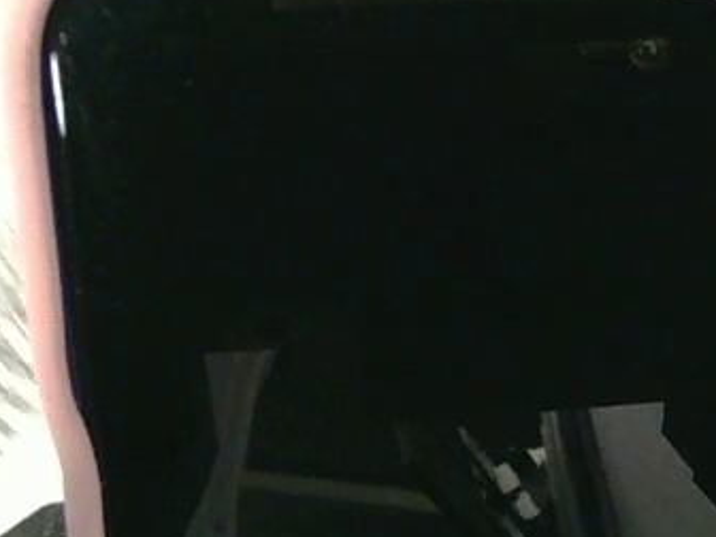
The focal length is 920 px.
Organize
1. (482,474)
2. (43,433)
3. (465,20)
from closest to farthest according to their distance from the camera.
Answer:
(465,20)
(482,474)
(43,433)

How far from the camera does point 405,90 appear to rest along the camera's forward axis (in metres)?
0.066

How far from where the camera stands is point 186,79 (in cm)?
6.6

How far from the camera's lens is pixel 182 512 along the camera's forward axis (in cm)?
8.4

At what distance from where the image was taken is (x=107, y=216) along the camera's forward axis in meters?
0.073

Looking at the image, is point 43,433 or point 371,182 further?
point 43,433

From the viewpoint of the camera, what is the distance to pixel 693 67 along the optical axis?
6.7 cm

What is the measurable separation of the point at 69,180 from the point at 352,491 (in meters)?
0.037

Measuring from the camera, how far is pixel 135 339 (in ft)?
0.253

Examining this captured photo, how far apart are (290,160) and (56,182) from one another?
1.8cm

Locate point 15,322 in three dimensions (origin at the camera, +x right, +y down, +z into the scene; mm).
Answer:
(-38, 6, 107)

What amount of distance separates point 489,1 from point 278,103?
1.7cm

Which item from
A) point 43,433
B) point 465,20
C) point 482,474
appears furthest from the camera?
point 43,433

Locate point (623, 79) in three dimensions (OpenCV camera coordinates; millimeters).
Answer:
(20, -14, 67)

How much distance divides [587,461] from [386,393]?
2.1cm

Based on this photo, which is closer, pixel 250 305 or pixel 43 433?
pixel 250 305

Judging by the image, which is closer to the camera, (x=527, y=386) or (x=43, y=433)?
(x=527, y=386)

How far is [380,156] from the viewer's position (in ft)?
0.225

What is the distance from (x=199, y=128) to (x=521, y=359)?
0.034m

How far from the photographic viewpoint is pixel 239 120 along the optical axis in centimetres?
6.7

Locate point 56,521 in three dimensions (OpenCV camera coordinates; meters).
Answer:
(-0.028, 0.023, 0.089)

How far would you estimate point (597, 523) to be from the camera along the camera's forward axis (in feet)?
0.293
